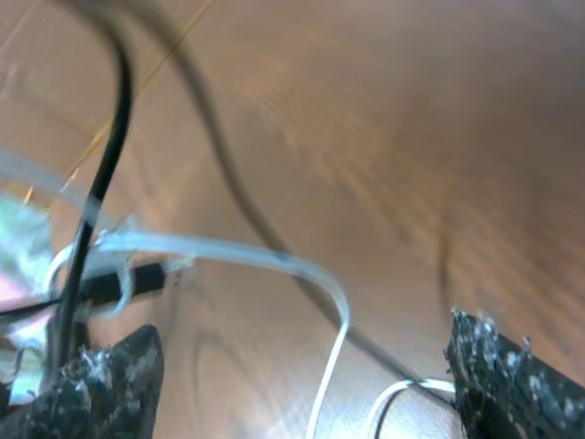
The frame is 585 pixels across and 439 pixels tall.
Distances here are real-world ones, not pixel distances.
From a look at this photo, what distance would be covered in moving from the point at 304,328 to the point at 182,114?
454mm

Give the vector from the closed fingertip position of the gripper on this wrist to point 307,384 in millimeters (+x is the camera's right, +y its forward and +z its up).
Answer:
(12, 229, -101)

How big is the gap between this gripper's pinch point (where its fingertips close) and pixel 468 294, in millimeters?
222

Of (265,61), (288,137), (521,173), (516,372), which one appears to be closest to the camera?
(516,372)

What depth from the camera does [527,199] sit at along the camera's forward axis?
281mm

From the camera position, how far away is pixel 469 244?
29.2cm

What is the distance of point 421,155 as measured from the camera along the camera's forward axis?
13.71 inches

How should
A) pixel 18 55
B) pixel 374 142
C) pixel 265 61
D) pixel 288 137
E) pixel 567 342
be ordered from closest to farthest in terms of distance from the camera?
pixel 567 342 → pixel 374 142 → pixel 288 137 → pixel 265 61 → pixel 18 55

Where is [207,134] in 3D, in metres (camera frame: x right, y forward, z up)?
(-0.124, 0.580, 0.124)

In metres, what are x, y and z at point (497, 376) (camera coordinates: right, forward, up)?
(0.040, 0.075, -0.030)

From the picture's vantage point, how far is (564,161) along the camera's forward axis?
276mm

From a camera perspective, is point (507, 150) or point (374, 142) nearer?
point (507, 150)

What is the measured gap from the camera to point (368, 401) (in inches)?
11.40

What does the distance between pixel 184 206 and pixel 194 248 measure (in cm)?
7.7

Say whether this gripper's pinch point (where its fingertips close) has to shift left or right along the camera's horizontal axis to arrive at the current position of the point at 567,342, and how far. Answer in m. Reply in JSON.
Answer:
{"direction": "right", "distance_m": 0.165}

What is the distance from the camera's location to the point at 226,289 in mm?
426

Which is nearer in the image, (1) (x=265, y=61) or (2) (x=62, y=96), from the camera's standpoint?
(1) (x=265, y=61)

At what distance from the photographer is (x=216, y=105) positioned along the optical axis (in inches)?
23.66

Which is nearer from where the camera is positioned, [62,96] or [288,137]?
[288,137]

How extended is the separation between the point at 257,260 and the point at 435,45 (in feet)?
0.924

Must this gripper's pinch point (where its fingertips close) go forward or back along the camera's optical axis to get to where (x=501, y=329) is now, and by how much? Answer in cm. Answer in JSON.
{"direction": "forward", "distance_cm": 16.3}

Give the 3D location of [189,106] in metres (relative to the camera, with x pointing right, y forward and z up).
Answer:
(-0.170, 0.652, 0.186)

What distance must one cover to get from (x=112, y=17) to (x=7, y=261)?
592mm

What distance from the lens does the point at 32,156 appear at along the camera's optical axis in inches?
31.51

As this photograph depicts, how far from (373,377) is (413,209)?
5.43 inches

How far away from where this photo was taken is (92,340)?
54.3 cm

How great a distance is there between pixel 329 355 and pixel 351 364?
0.021 metres
